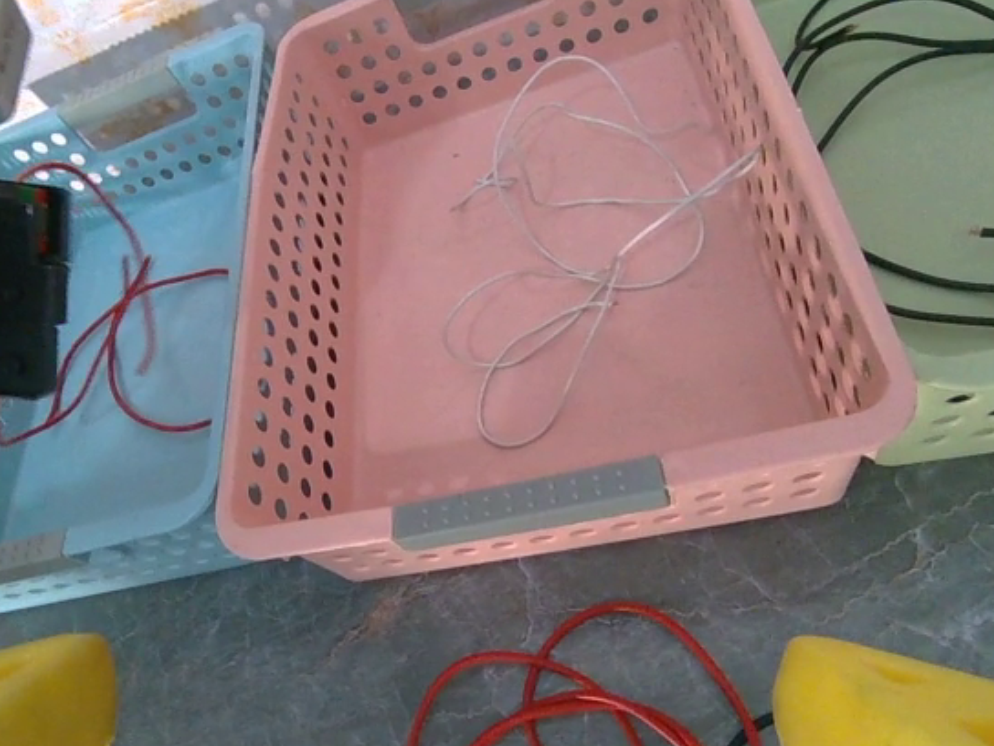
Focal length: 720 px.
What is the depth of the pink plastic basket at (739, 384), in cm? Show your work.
True size ≈ 21.3 cm
Edge pixels: (243, 301), (840, 205)
Size in the image = √((840 - 243)² + (301 - 205)²) = 605 px
Depth = focal length · true size / size in the image = 720 · 21.3 / 605 = 25.3 cm
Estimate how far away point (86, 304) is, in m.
0.458
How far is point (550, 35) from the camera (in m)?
0.377
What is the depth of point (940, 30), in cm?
32.5
